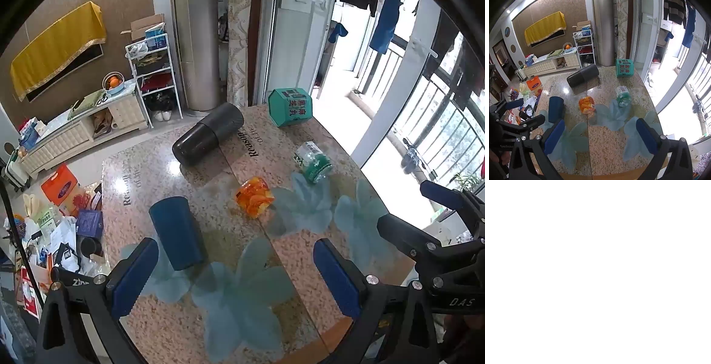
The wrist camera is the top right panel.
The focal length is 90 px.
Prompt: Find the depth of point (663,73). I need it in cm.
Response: around 158.1 cm

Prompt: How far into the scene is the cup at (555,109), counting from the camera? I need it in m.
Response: around 0.328 m

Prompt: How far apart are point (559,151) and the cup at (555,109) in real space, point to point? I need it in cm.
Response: around 18.7 cm

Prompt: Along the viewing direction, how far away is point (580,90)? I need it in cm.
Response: around 45.2 cm

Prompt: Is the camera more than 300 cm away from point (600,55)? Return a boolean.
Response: false

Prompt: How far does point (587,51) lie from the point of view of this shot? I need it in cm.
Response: around 151.8 cm

